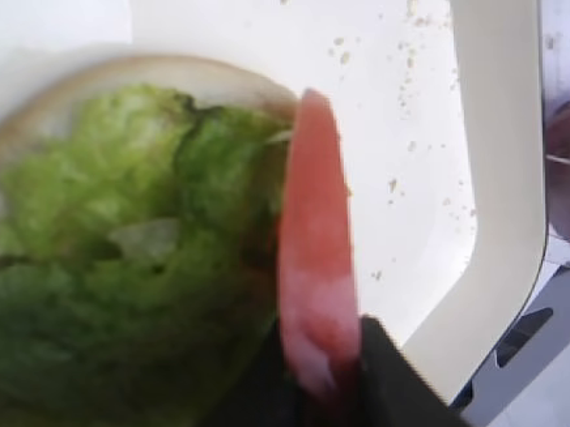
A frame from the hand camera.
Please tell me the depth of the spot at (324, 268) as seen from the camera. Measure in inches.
3.8
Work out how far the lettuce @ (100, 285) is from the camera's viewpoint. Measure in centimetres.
10.6
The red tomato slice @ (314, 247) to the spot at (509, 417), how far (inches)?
16.0
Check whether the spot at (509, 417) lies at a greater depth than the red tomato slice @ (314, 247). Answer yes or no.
Yes
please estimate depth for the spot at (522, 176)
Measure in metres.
0.220
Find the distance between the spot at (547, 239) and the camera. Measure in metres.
0.234
